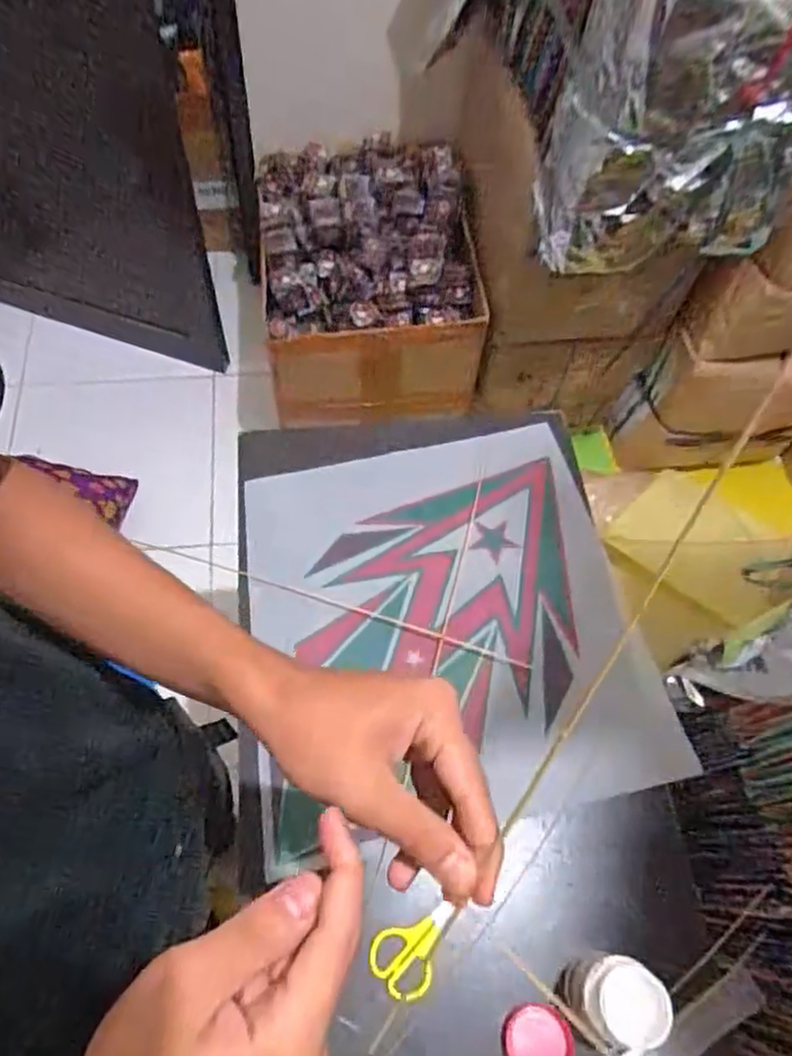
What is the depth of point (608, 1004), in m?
0.48
